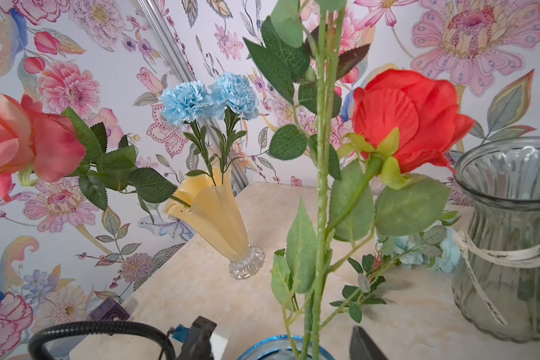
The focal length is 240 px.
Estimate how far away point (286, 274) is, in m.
0.18
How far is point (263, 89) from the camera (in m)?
0.63
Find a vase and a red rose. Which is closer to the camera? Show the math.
Vase: pixel (507, 172), depth ≈ 25.1 cm
Red rose: pixel (411, 102), depth ≈ 15.3 cm
Comparison: 15.3 < 25.1
Closer to the camera: red rose
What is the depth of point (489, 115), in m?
0.37
